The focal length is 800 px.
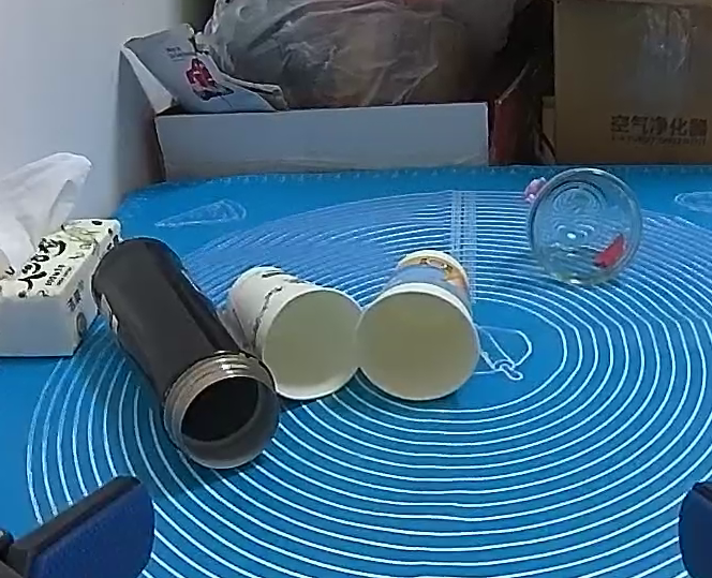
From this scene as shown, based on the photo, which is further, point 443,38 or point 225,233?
point 443,38

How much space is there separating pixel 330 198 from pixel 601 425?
0.413 metres

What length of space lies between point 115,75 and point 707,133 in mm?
650

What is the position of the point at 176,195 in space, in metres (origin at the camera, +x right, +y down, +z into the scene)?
(-0.190, -0.098, 0.829)

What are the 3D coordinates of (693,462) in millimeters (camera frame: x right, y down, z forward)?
(178, 93, 393)

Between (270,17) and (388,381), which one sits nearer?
(388,381)

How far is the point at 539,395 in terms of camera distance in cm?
46.4

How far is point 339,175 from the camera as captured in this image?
833 millimetres

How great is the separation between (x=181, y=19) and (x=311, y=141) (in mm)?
309

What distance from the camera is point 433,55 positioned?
83.4 centimetres

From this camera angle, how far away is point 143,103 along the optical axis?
0.895 m

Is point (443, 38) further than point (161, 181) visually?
No

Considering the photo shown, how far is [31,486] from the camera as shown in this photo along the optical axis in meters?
0.426

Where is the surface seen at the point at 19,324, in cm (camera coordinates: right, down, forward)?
(-24.2, 2.5, 54.0)

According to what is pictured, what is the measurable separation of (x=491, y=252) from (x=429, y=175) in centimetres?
19.4

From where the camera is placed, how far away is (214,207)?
0.787 m

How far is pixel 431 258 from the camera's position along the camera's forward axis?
0.507 m

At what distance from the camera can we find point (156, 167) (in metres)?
0.935

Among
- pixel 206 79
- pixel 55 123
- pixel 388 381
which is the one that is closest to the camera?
pixel 388 381

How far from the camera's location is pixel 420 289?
1.479 ft

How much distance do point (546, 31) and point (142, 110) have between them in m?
0.490

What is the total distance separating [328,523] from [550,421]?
141 mm

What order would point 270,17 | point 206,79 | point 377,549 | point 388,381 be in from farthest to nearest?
point 270,17, point 206,79, point 388,381, point 377,549
